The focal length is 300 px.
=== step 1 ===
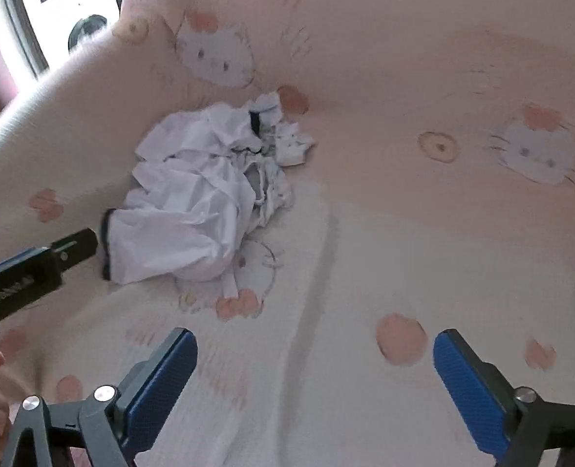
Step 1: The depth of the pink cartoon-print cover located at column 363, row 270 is 34.1 cm.
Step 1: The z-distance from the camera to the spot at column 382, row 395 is 25.8 cm.
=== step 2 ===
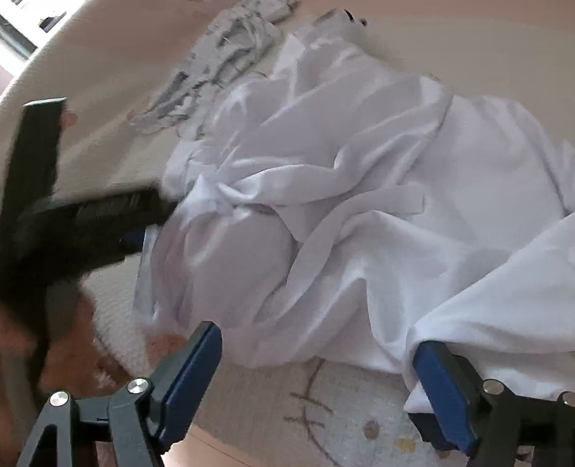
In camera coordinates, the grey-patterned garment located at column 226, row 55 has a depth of 39.8 cm.
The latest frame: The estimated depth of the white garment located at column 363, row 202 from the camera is 17.4 cm.
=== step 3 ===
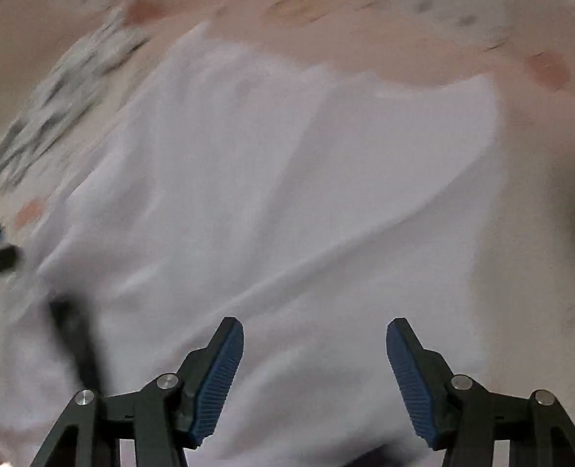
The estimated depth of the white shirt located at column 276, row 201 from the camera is 22.7 cm.
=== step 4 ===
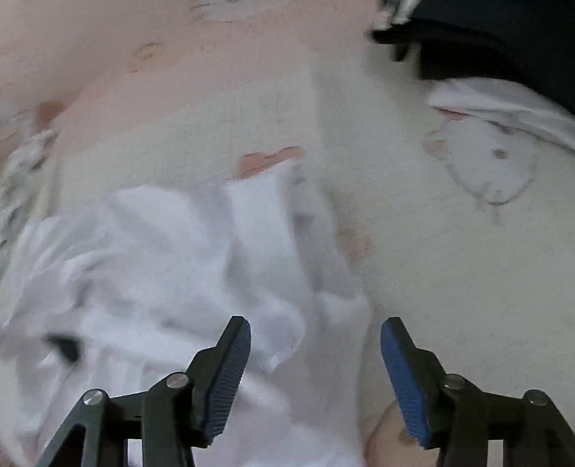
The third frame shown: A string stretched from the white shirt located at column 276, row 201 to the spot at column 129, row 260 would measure 12.5 cm.
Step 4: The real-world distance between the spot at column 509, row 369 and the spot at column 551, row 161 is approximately 20.9 cm.
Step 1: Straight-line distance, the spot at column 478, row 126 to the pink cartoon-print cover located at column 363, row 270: 33.8 cm.
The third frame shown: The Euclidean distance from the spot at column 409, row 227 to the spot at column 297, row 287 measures 9.5 cm.
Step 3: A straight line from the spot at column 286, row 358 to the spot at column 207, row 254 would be 9.2 cm long.
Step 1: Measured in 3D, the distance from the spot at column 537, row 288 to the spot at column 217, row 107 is 53.5 cm.
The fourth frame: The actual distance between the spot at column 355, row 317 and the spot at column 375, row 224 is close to 7.8 cm.
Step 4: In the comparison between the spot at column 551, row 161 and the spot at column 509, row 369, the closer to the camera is the spot at column 509, row 369.
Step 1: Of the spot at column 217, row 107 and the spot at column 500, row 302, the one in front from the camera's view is the spot at column 500, row 302.
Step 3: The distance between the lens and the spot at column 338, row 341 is 18.1 cm.
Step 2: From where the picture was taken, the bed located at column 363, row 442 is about 14.9 cm away.
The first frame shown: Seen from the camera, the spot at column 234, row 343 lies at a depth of 30.5 cm.
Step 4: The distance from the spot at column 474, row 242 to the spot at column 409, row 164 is 8.7 cm.
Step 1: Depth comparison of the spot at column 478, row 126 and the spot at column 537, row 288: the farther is the spot at column 478, row 126.
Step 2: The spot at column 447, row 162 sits 18.0 cm from the camera.
